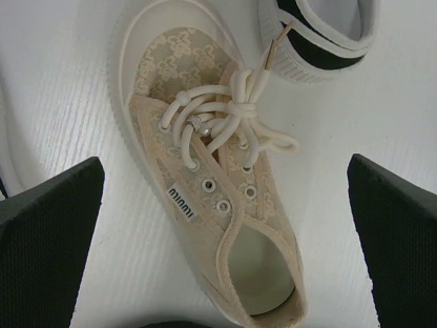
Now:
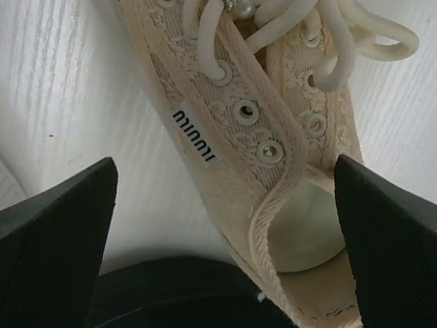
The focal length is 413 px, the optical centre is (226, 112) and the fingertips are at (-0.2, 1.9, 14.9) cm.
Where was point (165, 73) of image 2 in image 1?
[164, 168]
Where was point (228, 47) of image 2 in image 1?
[197, 150]
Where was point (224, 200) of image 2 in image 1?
[200, 243]
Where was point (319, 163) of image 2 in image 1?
[255, 215]
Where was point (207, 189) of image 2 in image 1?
[190, 239]
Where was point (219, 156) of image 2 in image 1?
[195, 213]
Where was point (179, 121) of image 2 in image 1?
[172, 195]
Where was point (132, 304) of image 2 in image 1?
out of view
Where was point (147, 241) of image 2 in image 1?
[152, 308]
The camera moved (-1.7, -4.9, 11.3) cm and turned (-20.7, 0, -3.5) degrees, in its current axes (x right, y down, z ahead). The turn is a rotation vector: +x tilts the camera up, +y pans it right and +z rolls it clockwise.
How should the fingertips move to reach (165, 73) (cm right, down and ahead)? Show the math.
Same point in image 1: (164, 168)
Lens distortion: small
Without the rotation = (164, 168) rotated by (20.7, 0, 3.5) degrees = (164, 13)
Disparity in y = 13 - 73 = -60 px
Pixels from centre = 13 - 112 = -99 px
Depth = (focal length · move down - pixels from centre · move ahead) / disparity = (413 · (-4.9) - (-99) · 11.3) / (-60) = (-2023.7 - (-1118.7)) / (-60) = -905 / (-60) = 15.1 cm
Right of the camera = (x - centre x) · depth / focal length = (165 - 226) · 15.1 / 413 = -2.2 cm
Down from the camera = (y - centre y) · depth / focal length = (73 - 112) · 15.1 / 413 = -1.4 cm
From the fingertips = (right, down, depth) - fingertips = (-2.2, -1.4, 15.1) - (-0.2, 1.9, 14.9) = (-2.0, -3.3, 0.2) cm
If I closed now, would that point be between the fingertips? no
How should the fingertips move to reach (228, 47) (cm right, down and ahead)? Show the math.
Same point in image 1: (197, 150)
Lens distortion: small
Without the rotation = (197, 150) rotated by (20.7, 0, 3.5) degrees = (198, -4)
Disparity in y = -4 - 47 = -51 px
Pixels from centre = -4 - 112 = -116 px
Depth = (focal length · move down - pixels from centre · move ahead) / disparity = (413 · (-4.9) - (-116) · 11.3) / (-51) = (-2023.7 - (-1310.8)) / (-51) = -712.9 / (-51) = 14.0 cm
Right of the camera = (x - centre x) · depth / focal length = (228 - 226) · 14.0 / 413 = 0.1 cm
Down from the camera = (y - centre y) · depth / focal length = (47 - 112) · 14.0 / 413 = -2.2 cm
From the fingertips = (right, down, depth) - fingertips = (0.1, -2.2, 14.0) - (-0.2, 1.9, 14.9) = (0.3, -4.1, -0.9) cm
If I closed now, would that point be between the fingertips? no
